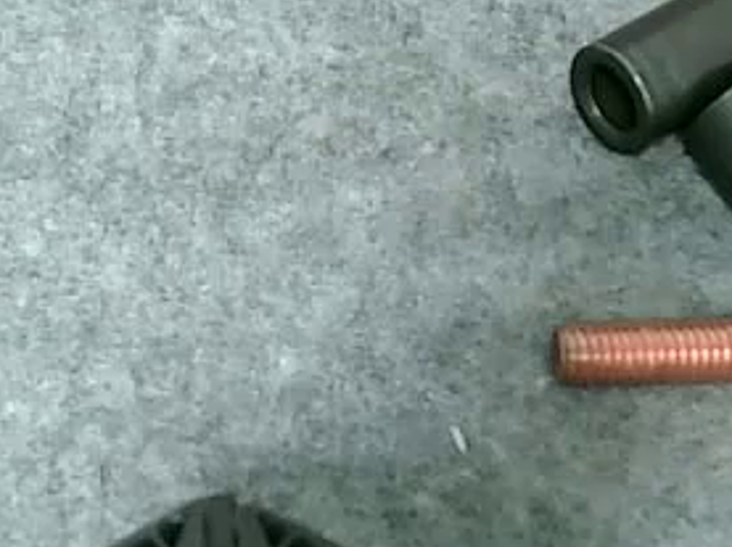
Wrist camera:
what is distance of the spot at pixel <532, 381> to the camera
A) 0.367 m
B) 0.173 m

B

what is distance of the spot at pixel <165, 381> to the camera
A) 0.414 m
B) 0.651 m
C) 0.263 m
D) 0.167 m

D

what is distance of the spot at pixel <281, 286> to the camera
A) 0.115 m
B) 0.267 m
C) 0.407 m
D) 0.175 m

D

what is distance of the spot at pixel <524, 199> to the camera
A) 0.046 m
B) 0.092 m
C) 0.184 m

C

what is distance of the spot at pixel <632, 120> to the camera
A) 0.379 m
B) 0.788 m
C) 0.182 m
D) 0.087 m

C

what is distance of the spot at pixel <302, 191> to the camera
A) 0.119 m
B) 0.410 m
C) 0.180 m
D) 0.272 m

C

